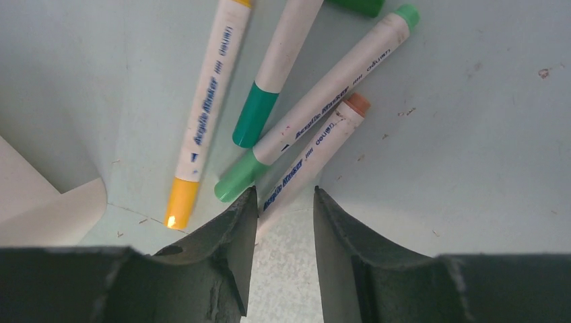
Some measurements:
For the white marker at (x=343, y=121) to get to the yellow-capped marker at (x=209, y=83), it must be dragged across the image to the left.
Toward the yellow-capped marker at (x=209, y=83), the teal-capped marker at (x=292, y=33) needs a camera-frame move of 0.038 m left, 0.017 m down and 0.014 m forward.
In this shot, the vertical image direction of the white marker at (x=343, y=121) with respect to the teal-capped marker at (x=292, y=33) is down.
